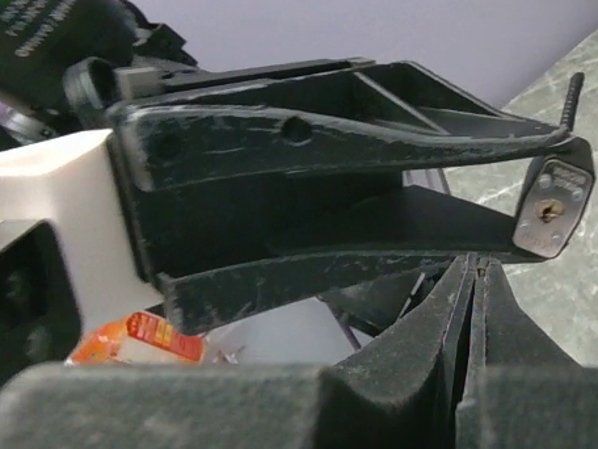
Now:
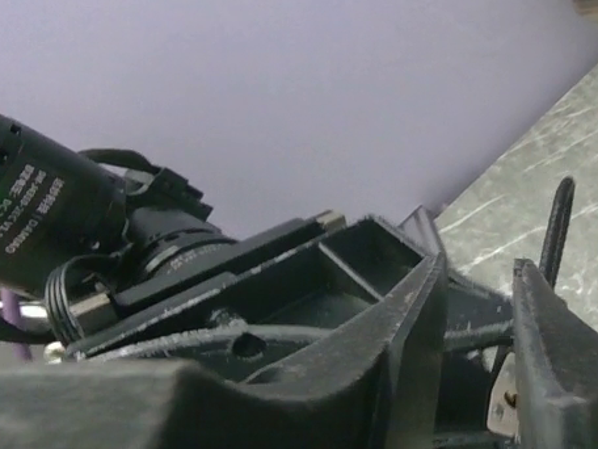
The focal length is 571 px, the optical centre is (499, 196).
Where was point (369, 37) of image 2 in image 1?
out of view
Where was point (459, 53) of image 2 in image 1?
out of view
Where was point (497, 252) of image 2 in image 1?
[502, 193]
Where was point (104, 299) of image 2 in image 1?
moved
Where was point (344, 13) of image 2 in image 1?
out of view
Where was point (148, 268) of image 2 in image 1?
moved
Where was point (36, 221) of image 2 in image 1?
moved
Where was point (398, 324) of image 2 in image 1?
on the gripper
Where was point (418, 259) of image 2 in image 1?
moved
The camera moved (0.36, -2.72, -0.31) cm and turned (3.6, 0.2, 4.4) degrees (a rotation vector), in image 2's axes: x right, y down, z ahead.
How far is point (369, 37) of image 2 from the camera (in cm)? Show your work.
Match in image 1: out of view, so can't triangulate
Depth by eye ≈ 65.0 cm
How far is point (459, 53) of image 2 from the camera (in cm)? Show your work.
Match in image 1: out of view, so can't triangulate
Depth by eye ≈ 69.3 cm
